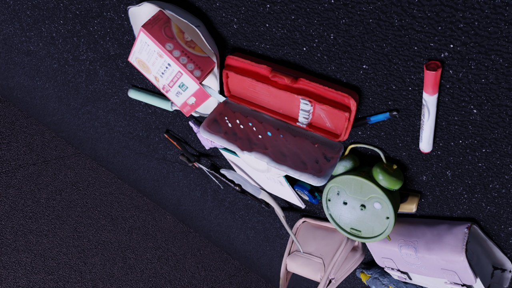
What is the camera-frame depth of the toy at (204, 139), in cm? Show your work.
Edge pixels: (189, 120), (222, 148)
Physical size across the line of sight ≈ 9.4 cm
Size in the image = sqrt((222 - 189)^2 + (148 - 120)^2) = 43 px
Focal length ≈ 370 px
Distance from the camera = focal length * physical size / size in the image = 370 * 9.4 / 43 = 80.9 cm
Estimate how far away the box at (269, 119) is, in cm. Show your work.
Edge pixels: (222, 76), (352, 125)
Physical size across the line of sight ≈ 18.9 cm
Size in the image = sqrt((352 - 222)^2 + (125 - 76)^2) = 139 px
Distance from the camera = focal length * physical size / size in the image = 370 * 18.9 / 139 = 50.3 cm
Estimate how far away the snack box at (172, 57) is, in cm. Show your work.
Edge pixels: (139, 28), (211, 97)
Physical size across the line of sight ≈ 14.4 cm
Size in the image = sqrt((211 - 139)^2 + (97 - 28)^2) = 100 px
Distance from the camera = focal length * physical size / size in the image = 370 * 14.4 / 100 = 53.3 cm
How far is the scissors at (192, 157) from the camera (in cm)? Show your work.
Edge pixels: (166, 130), (221, 188)
Physical size across the line of sight ≈ 22.1 cm
Size in the image = sqrt((221 - 166)^2 + (188 - 130)^2) = 80 px
Distance from the camera = focal length * physical size / size in the image = 370 * 22.1 / 80 = 102.2 cm
